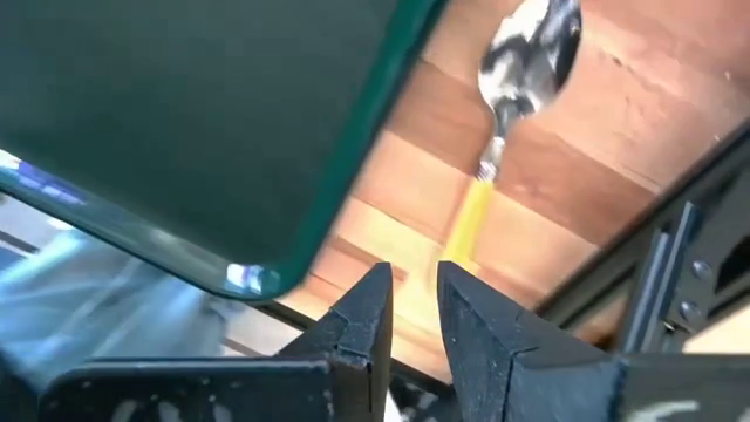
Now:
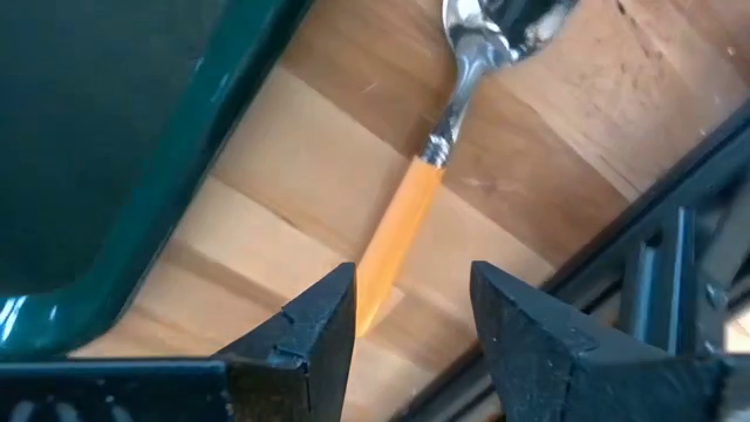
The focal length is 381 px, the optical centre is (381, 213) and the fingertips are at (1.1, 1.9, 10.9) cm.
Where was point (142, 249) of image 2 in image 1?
[314, 238]
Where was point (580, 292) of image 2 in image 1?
[614, 267]
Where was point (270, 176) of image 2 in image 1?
[380, 191]
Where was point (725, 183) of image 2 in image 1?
[723, 184]
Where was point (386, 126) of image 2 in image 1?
[454, 157]
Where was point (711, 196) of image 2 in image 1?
[713, 194]
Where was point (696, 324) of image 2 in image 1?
[677, 290]
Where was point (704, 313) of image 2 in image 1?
[687, 282]
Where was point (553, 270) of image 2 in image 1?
[597, 248]
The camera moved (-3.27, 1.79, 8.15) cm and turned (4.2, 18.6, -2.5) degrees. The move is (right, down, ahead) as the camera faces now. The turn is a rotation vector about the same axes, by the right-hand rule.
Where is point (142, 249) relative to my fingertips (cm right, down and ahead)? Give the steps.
Same point in image 1: (314, 238)
Lens distortion: small, but the shift is too small to rely on once the turn is undone
Estimated depth ~ 14.6 cm
Right of the camera = (x - centre x) * depth / focal length = (142 - 381) * 14.6 / 381 = -9.2 cm
Down from the camera = (y - centre y) * depth / focal length = (249 - 213) * 14.6 / 381 = 1.4 cm
Offset = (right, down, depth) - fingertips = (-9.2, 1.4, 14.6) - (1.1, 1.9, 10.9) = (-10.3, -0.5, 3.7) cm
If I closed now, would that point be between the fingertips? no
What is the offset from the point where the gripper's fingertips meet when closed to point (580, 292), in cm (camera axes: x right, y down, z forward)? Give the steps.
Same point in image 1: (614, 267)
Lens distortion: small
Corrected for the turn = (614, 267) rotated by (-4.2, -18.6, 2.5) degrees = (467, 294)
Shift in x = 467 - 580 = -113 px
Pixels from centre = 467 - 381 = 86 px
Depth = (focal length * move right - pixels from centre * move ahead) / shift = (381 * (-3.27) - 86 * 8.15) / (-113) = (-1245.87 - 700.9) / (-113) = -1946.77 / (-113) = 17.2 cm
Right of the camera = (x - centre x) * depth / focal length = (580 - 381) * 17.2 / 381 = 9.0 cm
Down from the camera = (y - centre y) * depth / focal length = (292 - 213) * 17.2 / 381 = 3.6 cm
Offset = (right, down, depth) - fingertips = (9.0, 3.6, 17.2) - (1.1, 1.9, 10.9) = (7.9, 1.7, 6.3) cm
If I closed now, would that point be between the fingertips? no
